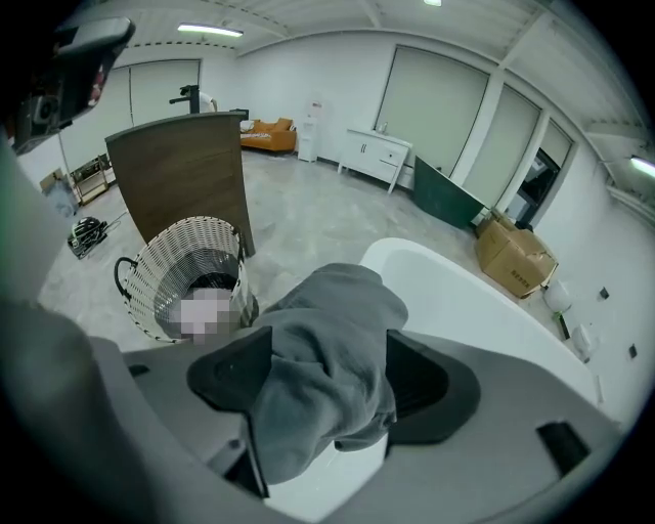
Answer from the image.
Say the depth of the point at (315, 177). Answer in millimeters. It's 2152 millimeters away.
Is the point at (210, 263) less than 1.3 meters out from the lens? yes
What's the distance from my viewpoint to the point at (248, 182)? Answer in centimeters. The camera is 172.3 centimeters from the point at (248, 182).
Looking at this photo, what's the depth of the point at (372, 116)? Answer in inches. 81.3 inches, roughly.
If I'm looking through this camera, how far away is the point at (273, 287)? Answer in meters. Somewhere near 0.800 meters.
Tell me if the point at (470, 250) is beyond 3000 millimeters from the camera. no
